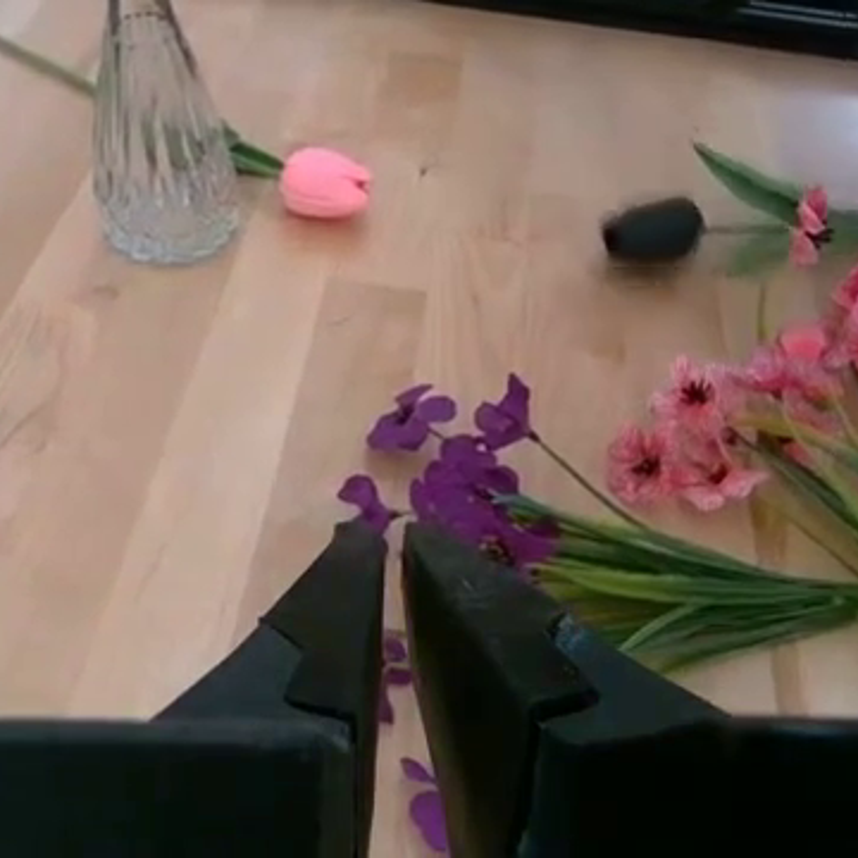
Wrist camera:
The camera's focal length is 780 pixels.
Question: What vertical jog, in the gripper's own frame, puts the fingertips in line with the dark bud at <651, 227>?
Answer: The TCP, moving up or down in the gripper frame to center on the dark bud at <651, 227>, needs to go 25 millimetres up.

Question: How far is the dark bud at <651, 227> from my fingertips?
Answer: The fingertips are 312 millimetres from the dark bud at <651, 227>.

